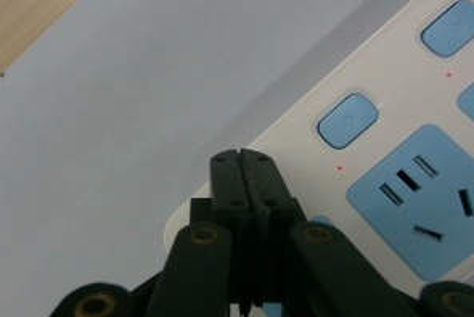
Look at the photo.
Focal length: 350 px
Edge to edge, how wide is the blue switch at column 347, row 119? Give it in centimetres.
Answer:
1.2 cm
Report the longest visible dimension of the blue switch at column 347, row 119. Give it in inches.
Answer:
0.7 in
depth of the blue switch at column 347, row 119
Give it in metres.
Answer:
0.110 m
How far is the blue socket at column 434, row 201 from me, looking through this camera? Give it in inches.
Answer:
4.0 in
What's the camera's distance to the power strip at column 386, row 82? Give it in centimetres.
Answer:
10.9 cm
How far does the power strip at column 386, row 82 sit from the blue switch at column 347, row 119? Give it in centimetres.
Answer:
1.6 cm
